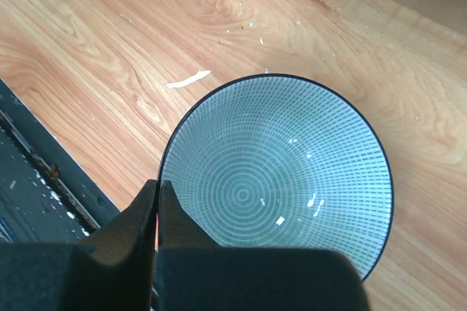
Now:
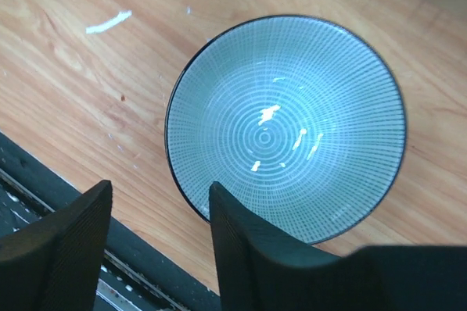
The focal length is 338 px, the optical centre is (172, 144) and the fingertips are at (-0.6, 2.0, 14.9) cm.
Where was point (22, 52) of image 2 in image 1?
[110, 102]
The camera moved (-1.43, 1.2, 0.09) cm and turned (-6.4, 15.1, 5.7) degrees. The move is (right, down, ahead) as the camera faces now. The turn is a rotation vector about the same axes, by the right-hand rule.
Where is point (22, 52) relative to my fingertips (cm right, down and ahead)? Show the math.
In image 1: (110, 102)
Lens distortion: small
Without the rotation = (110, 102) rotated by (6.4, -15.1, -5.7) degrees = (2, 69)
Parallax in x = 2 - 22 = -20 px
Pixels from centre = 2 - 172 = -170 px
Depth = (focal length * move right - pixels from centre * move ahead) / parallax = (338 * (-1.43) - (-170) * 0.09) / (-20) = (-483.34 - (-15.3)) / (-20) = -468.04 / (-20) = 23.4 cm
Right of the camera = (x - centre x) * depth / focal length = (22 - 172) * 23.4 / 338 = -10.4 cm
Down from the camera = (y - centre y) * depth / focal length = (52 - 144) * 23.4 / 338 = -6.4 cm
From the fingertips = (right, down, depth) - fingertips = (-10.4, -6.4, 23.4) - (-0.6, 2.0, 14.9) = (-9.8, -8.4, 8.5) cm
Would closing now pinch that exact spot? no
